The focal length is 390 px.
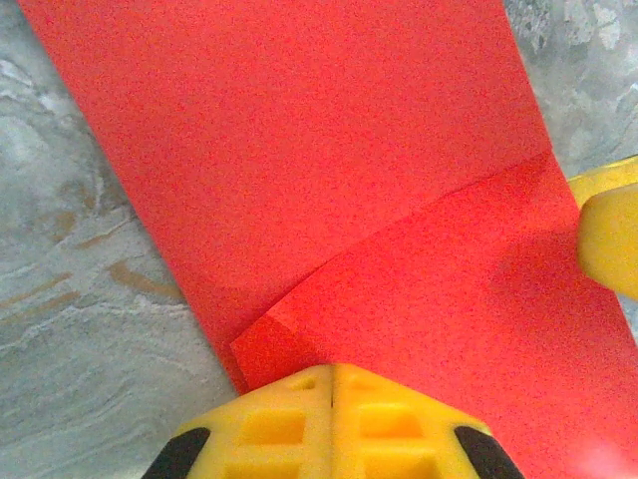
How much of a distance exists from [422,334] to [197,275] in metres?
0.060

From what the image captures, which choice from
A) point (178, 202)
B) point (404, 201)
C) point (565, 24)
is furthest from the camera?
point (565, 24)

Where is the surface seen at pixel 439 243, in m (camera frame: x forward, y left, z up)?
(0.102, -0.030, -0.001)

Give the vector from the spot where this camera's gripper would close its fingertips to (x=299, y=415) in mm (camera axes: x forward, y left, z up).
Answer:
(-23, 6, 4)

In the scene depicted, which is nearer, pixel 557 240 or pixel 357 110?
pixel 357 110

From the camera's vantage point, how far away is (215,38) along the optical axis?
0.072 m

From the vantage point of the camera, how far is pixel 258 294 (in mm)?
81

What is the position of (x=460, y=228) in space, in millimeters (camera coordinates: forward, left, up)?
(104, -36, 3)

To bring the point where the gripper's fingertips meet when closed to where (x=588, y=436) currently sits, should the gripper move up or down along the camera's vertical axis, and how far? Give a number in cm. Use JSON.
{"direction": "down", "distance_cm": 2.9}

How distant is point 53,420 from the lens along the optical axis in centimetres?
6.9

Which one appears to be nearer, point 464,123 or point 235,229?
point 235,229

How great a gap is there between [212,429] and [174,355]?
0.020 meters

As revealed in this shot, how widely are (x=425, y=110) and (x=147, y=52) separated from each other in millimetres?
62

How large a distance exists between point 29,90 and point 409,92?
7.5 cm

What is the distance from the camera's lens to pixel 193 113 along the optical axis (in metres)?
0.071

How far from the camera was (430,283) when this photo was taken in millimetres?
102

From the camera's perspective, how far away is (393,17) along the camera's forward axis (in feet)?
0.291

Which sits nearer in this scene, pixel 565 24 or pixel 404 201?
pixel 404 201

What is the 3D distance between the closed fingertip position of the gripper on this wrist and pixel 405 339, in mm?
23

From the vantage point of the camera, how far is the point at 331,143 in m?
0.085

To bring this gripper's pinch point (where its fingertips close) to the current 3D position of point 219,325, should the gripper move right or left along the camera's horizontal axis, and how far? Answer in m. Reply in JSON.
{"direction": "left", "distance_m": 0.022}

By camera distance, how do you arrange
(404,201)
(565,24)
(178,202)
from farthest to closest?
(565,24) > (404,201) > (178,202)

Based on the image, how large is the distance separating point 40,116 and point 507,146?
0.356 ft

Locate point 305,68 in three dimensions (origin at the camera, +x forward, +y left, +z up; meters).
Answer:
(0.080, 0.004, 0.035)

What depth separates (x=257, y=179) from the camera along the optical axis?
7.8 centimetres

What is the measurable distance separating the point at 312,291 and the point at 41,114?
5.9cm

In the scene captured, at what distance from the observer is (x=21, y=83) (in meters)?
0.061
